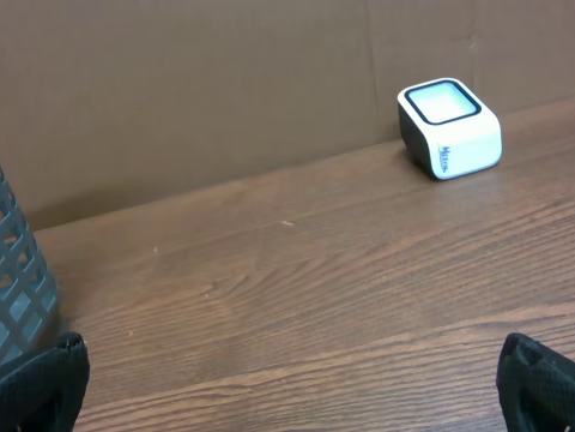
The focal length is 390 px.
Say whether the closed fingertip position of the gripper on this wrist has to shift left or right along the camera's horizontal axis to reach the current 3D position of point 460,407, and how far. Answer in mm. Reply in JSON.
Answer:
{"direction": "right", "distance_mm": 108}

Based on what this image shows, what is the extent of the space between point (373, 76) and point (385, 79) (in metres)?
0.019

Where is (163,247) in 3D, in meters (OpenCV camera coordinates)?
(-0.159, 0.041, 0.500)

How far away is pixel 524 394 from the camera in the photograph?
7.7cm

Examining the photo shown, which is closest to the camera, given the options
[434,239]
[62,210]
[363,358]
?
[363,358]

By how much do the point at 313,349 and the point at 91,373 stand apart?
0.197 m

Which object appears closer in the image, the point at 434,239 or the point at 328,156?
the point at 434,239

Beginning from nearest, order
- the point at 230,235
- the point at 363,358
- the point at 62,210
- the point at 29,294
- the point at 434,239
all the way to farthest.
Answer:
the point at 363,358 → the point at 29,294 → the point at 434,239 → the point at 230,235 → the point at 62,210

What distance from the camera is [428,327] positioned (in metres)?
0.298

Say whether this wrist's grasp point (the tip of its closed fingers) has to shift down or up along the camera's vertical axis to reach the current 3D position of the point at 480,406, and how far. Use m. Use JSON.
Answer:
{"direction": "down", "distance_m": 0.083}

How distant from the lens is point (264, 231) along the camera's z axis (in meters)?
0.477

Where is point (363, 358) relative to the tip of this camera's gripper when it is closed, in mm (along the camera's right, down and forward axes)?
(57, 71, 192)

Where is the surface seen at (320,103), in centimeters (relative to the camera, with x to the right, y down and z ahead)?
(5.0, -17.0, 59.3)

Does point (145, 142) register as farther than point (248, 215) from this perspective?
Yes

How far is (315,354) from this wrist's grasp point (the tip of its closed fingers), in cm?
21.9

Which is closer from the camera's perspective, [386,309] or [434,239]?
[386,309]

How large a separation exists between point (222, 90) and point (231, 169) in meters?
0.125

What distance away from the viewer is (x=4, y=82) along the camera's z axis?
55.8cm

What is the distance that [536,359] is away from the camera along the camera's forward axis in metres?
0.078

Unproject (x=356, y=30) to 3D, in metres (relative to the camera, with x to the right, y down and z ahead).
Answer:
(0.097, -0.260, 0.546)

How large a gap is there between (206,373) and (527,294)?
26.1 centimetres

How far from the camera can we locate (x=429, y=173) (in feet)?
1.645

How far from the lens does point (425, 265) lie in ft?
1.171

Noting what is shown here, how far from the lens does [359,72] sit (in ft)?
1.880

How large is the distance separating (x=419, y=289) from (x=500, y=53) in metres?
0.435

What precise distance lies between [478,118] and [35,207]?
0.685m

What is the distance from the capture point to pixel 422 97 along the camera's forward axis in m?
0.505
